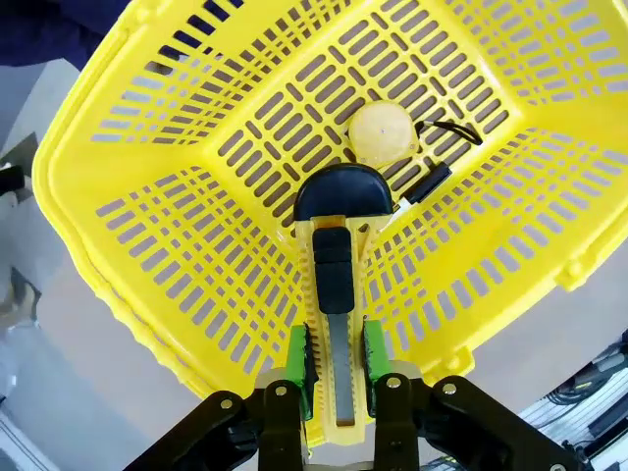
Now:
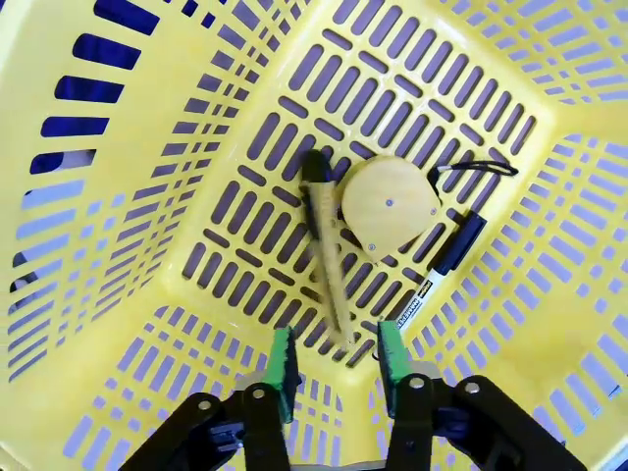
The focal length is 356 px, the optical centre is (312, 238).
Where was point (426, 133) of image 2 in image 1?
[422, 98]
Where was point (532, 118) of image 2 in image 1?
[506, 112]
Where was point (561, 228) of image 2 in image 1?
[503, 179]
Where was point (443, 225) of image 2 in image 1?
[418, 167]
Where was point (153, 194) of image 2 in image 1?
[233, 69]
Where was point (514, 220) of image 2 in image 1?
[474, 176]
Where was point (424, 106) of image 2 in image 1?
[426, 80]
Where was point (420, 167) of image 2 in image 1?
[413, 119]
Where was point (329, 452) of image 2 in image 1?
[286, 311]
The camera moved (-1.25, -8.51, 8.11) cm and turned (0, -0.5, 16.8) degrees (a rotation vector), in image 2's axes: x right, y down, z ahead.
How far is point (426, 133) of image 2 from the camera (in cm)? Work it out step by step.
Match in image 1: (422, 98)
Lens distortion: too large to triangulate
Estimated depth ≈ 22.2 cm
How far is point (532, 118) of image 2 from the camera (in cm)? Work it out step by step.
Match in image 1: (506, 112)
Lens distortion: too large to triangulate
Estimated depth ≈ 21.5 cm
